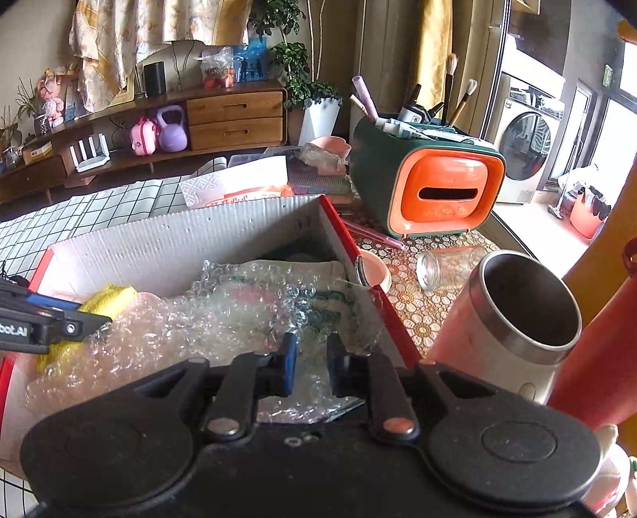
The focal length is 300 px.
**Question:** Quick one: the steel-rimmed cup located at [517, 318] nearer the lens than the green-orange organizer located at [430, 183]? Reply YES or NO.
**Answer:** YES.

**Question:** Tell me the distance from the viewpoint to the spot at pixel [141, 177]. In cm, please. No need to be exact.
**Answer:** 155 cm.

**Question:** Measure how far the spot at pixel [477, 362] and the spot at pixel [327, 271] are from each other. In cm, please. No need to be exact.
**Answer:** Straight line: 12 cm.

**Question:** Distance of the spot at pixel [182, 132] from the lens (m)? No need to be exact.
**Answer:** 1.37 m.

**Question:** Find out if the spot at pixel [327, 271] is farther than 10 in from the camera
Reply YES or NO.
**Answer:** NO.

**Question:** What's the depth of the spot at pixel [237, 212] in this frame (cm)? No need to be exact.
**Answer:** The spot at pixel [237, 212] sits about 25 cm away.

